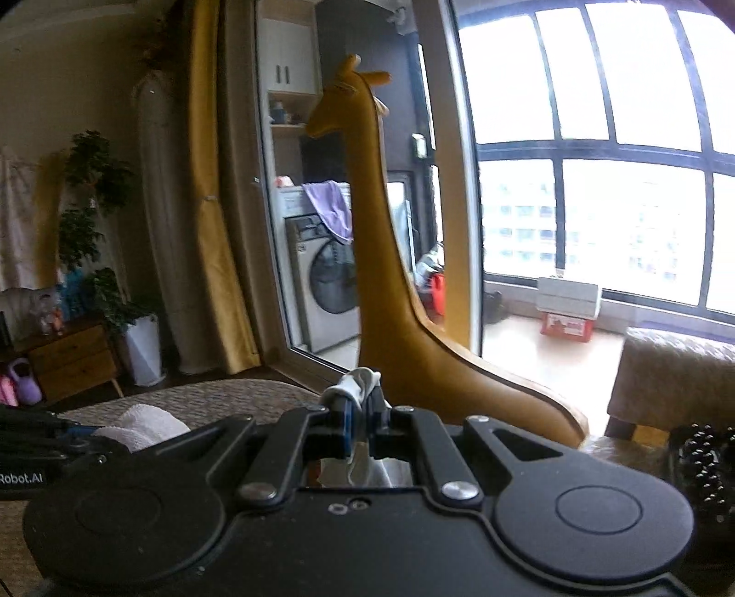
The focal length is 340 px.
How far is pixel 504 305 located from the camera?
2.364m

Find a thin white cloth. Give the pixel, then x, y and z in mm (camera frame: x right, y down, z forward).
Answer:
[355,384], at (-2, 26, 124)

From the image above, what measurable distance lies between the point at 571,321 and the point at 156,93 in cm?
275.8

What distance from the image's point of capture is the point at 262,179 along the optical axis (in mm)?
1546

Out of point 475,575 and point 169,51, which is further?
point 169,51

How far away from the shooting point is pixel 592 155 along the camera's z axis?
5.436 ft

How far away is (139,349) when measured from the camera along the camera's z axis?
161.8cm

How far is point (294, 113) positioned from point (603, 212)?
7.443 ft

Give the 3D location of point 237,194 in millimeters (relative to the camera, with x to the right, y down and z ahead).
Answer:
(-624, -594, 1565)

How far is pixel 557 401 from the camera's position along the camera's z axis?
593 millimetres

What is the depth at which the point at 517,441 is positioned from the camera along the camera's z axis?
0.074 metres

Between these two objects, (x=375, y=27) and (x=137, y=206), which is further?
(x=375, y=27)

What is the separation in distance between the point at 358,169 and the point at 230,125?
3.651 feet

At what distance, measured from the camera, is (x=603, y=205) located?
5.654 feet

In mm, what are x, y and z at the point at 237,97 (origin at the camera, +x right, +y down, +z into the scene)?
(-633, -1092, 1406)

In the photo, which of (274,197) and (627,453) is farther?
(274,197)

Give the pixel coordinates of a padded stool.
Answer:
[675,380]

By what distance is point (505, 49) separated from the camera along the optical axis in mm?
1758

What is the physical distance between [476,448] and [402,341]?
74.2cm
